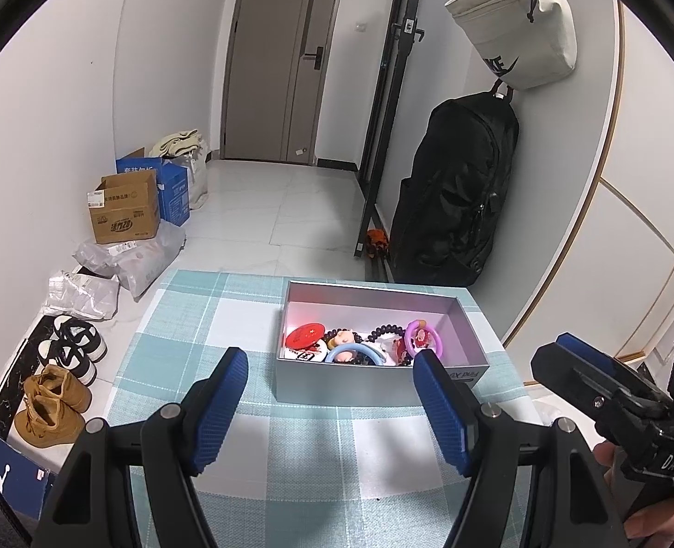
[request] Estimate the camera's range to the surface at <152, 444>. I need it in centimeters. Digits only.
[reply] 5.1
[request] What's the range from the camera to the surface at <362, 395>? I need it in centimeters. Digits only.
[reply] 22.5
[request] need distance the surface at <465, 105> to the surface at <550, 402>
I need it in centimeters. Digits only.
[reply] 95.4
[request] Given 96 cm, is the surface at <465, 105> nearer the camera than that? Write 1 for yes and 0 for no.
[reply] 1
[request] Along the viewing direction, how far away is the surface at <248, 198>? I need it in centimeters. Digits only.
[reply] 164.5
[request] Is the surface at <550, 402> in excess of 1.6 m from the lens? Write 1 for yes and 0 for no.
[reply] 0
